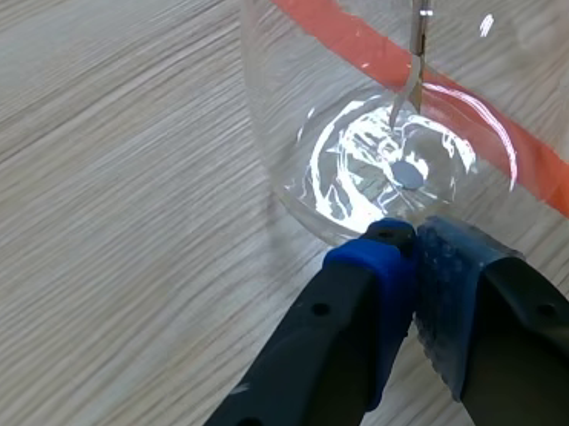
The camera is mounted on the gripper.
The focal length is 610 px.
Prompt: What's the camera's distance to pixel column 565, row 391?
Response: 7.3 cm

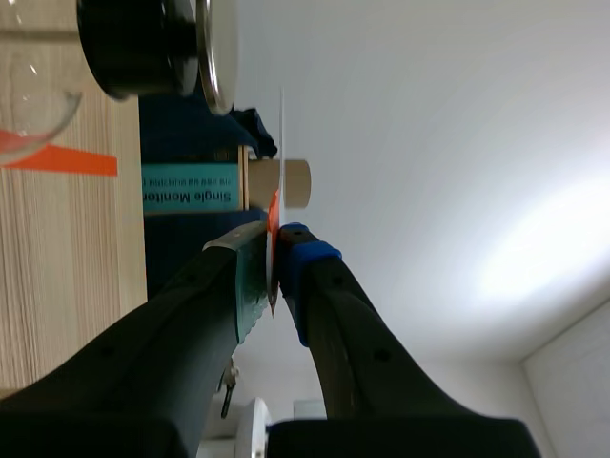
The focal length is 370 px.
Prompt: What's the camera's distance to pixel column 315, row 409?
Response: 229.4 cm

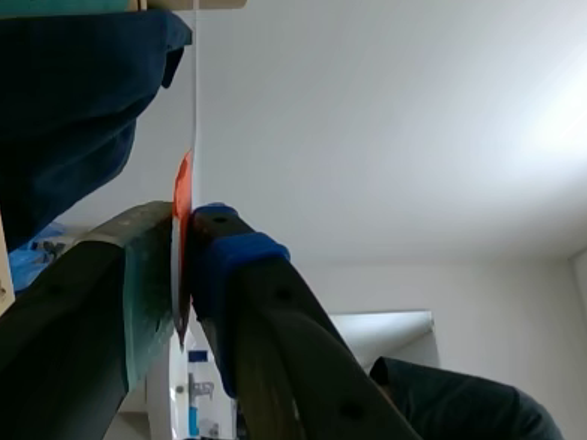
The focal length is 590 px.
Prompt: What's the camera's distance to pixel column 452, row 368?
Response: 244.8 cm

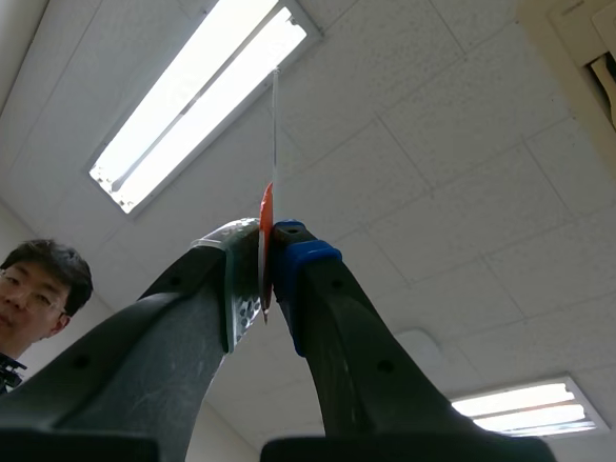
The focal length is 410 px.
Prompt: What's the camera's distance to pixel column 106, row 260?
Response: 203.7 cm

